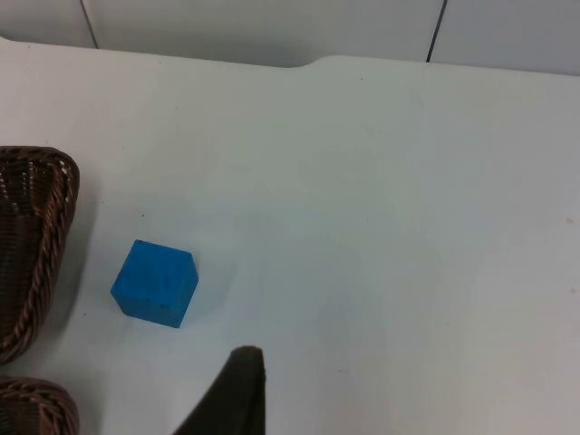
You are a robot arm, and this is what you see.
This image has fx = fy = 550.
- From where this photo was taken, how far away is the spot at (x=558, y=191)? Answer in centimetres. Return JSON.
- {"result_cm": 54.9}
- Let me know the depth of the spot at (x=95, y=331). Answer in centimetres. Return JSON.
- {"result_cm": 46.1}
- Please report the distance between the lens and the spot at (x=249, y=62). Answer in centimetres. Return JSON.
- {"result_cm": 67.1}
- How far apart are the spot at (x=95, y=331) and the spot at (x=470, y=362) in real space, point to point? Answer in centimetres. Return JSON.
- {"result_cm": 31.0}
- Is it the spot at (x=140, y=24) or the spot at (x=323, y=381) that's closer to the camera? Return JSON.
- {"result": "spot at (x=323, y=381)"}
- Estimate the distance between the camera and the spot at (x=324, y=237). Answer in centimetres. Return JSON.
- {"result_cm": 51.4}
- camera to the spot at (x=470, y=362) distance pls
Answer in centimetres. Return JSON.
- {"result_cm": 45.5}
